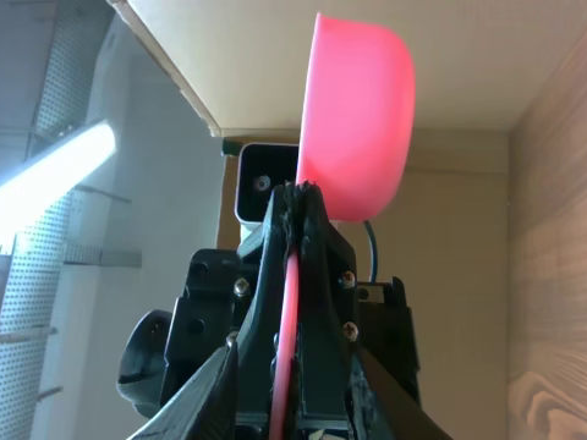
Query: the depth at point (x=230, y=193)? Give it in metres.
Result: 1.073 metres
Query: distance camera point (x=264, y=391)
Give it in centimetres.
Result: 12.2 centimetres
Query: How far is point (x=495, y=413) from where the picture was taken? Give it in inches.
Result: 34.1 inches
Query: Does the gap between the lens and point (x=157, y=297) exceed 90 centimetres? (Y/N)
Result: Y
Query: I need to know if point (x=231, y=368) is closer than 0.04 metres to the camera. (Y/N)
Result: N
